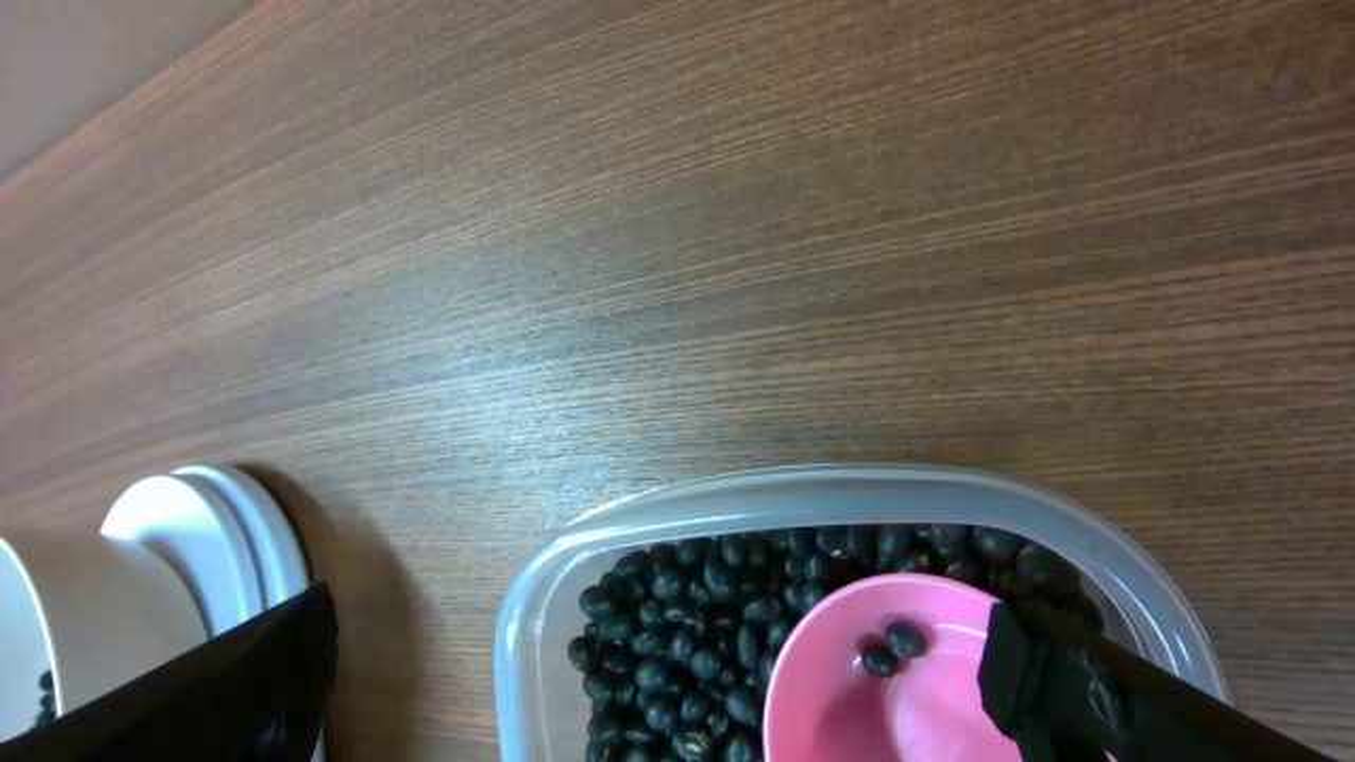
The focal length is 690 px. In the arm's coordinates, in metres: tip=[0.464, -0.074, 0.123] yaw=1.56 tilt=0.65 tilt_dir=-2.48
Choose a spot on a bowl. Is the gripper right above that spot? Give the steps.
Bowl: pixel (807, 496)
Where the gripper would land: (835, 528)
Offset right in the image ≈ 0.004 m
Offset up in the image ≈ 0.013 m
Image right, in the arm's axes = (cos(yaw), sin(yaw)) = (cos(1.56), sin(1.56)) = (0.011, 1.000)
Image up, in the arm's axes = (-sin(yaw), cos(yaw)) = (-1.000, 0.011)
Move = offset right * image right + offset up * image up = 0.004 * (0.011, 1.000) + 0.013 * (-1.000, 0.011) = (-0.013, 0.004) m
Goal = tip + move = (0.464, -0.074) + (-0.013, 0.004) = (0.451, -0.070) m
Length of the move = sqrt((-0.013)^2 + 0.004^2) = 0.014 m
Lined up (within 0.02 m)? 0.014 < 0.02, so yes
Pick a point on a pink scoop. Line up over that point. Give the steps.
Pink scoop: pixel (843, 716)
Where the gripper would land: (835, 528)
Offset right in the image ≈ 0.004 m
Offset up in the image ≈ -0.047 m
Image right, in the arm's axes = (cos(yaw), sin(yaw)) = (cos(1.56), sin(1.56)) = (0.011, 1.000)
Image up, in the arm's axes = (-sin(yaw), cos(yaw)) = (-1.000, 0.011)
Move = offset right * image right + offset up * image up = 0.004 * (0.011, 1.000) + (-0.047) * (-1.000, 0.011) = (0.047, 0.003) m
Goal = tip + move = (0.464, -0.074) + (0.047, 0.003) = (0.511, -0.071) m
Length of the move = sqrt(0.047^2 + 0.003^2) = 0.047 m
Lined up to begin with (within 0.02 m)? 0.047 >= 0.02, so no
